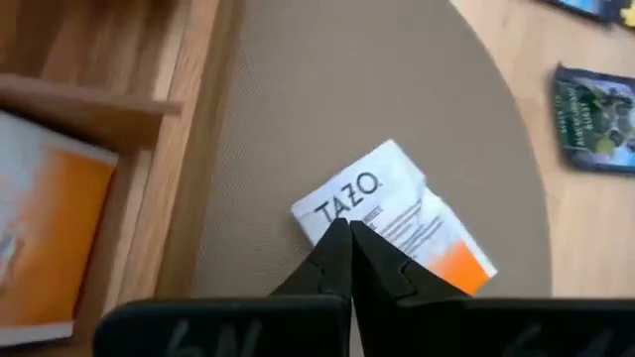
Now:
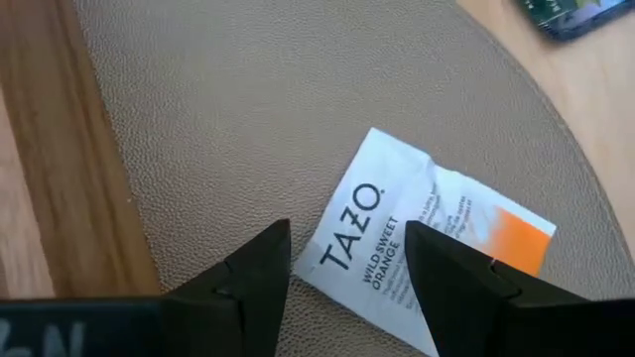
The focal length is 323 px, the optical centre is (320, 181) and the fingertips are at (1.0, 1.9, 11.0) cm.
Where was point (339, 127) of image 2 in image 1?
[370, 127]
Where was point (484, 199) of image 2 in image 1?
[452, 226]
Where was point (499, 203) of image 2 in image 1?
[462, 235]
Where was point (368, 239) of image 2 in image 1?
[355, 214]
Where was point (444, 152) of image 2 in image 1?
[437, 180]
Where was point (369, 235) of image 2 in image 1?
[357, 211]
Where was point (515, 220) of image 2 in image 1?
[469, 252]
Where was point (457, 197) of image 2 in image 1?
[433, 214]
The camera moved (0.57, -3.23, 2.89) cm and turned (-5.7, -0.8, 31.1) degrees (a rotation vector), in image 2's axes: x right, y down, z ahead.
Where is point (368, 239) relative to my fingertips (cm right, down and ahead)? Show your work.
Same point in image 1: (355, 214)
Lens distortion: small
With the camera's turn undone = (355, 214) rotated by (5.7, 0.8, -31.1) degrees = (363, 159)
Shift in y = 159 − 239 = -80 px
Pixels from centre = 159 − 181 = -22 px
Depth = (focal length × move down − pixels from centre × move ahead) ÷ shift = (323 × (-3.23) − (-22) × 2.89) ÷ (-80) = (-1043.29 − (-63.58)) ÷ (-80) = -979.71 ÷ (-80) = 12.2 cm
Right of the camera = (x − centre x) × depth ÷ focal length = (368 − 320) × 12.2 ÷ 323 = 1.8 cm
Down from the camera = (y − centre y) × depth ÷ focal length = (239 − 181) × 12.2 ÷ 323 = 2.2 cm
From the fingertips = (right, down, depth) − fingertips = (1.8, 2.2, 12.2) − (1.0, 1.9, 11.0) = (0.8, 0.3, 1.2) cm
Between the fingers? maybe
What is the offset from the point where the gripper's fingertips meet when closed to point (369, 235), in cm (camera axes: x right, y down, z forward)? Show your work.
Same point in image 1: (357, 211)
Lens distortion: small
With the camera's turn undone = (357, 211) rotated by (5.7, 0.8, -31.1) degrees = (363, 156)
Shift in y = 156 − 235 = -79 px
Pixels from centre = 156 − 181 = -25 px
Depth = (focal length × move down − pixels from centre × move ahead) ÷ shift = (323 × (-3.23) − (-25) × 2.89) ÷ (-79) = (-1043.29 − (-72.25)) ÷ (-79) = -971.04 ÷ (-79) = 12.3 cm
Right of the camera = (x − centre x) × depth ÷ focal length = (369 − 320) × 12.3 ÷ 323 = 1.9 cm
Down from the camera = (y − centre y) × depth ÷ focal length = (235 − 181) × 12.3 ÷ 323 = 2.1 cm
From the fingertips = (right, down, depth) − fingertips = (1.9, 2.1, 12.3) − (1.0, 1.9, 11.0) = (0.9, 0.2, 1.3) cm
Between the fingers? maybe
